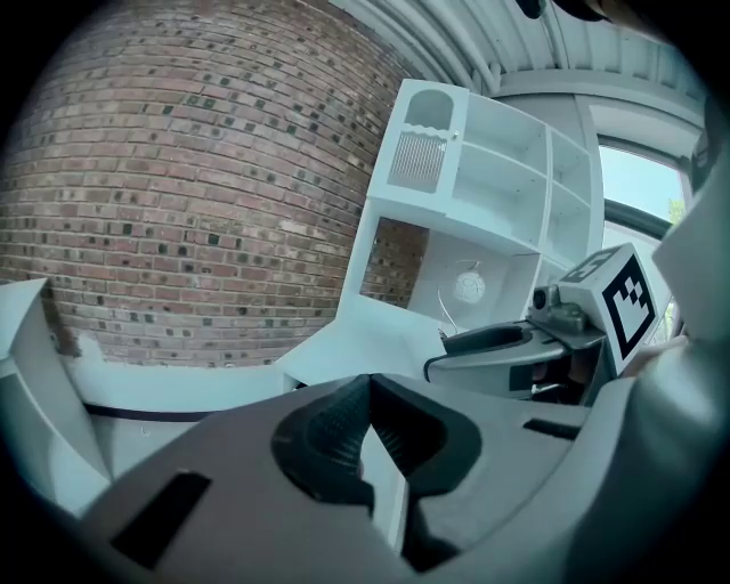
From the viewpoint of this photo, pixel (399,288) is 133 cm away.
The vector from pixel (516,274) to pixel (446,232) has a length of 38 cm.
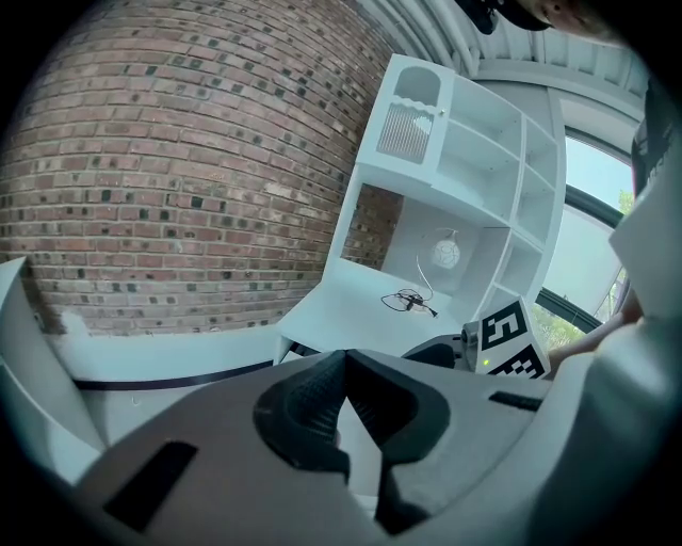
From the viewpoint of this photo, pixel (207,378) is 71 cm away.
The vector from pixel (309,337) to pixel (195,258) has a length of 60 cm.
